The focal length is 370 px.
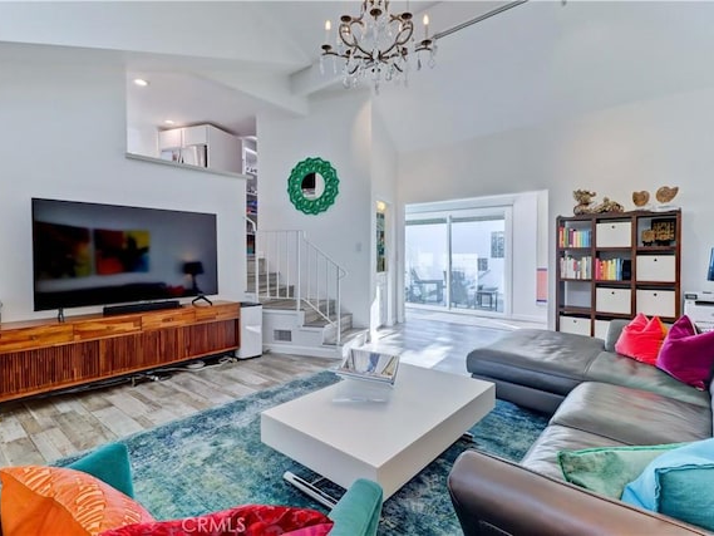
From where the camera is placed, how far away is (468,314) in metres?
7.34

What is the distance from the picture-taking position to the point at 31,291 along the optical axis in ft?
10.3

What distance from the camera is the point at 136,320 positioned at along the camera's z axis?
11.0ft

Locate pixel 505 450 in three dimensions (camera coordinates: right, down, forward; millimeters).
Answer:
(893, 1101, 2222)

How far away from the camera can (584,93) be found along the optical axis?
437 centimetres

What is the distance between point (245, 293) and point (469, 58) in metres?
4.04

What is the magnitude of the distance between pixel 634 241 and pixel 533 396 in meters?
2.68

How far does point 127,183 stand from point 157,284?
1.07m

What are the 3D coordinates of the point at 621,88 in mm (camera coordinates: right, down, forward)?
(2985, -2023, 4169)

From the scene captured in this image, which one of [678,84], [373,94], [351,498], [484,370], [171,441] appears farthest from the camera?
[373,94]

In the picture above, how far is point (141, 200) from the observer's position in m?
3.81

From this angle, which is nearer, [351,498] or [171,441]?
[351,498]

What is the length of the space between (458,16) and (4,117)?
4322 mm

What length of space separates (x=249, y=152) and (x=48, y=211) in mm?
4479

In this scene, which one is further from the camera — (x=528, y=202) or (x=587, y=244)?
(x=528, y=202)

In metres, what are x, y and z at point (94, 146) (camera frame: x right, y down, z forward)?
(-2.52, -1.17, 3.48)

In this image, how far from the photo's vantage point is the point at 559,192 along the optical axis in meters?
4.80

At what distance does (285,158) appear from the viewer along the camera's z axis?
18.7ft

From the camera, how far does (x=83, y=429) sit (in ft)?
8.20

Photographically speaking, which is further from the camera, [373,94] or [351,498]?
[373,94]

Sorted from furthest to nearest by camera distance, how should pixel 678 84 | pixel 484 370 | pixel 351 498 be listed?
pixel 678 84
pixel 484 370
pixel 351 498

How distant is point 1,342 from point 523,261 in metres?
7.11

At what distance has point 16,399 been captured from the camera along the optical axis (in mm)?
2985
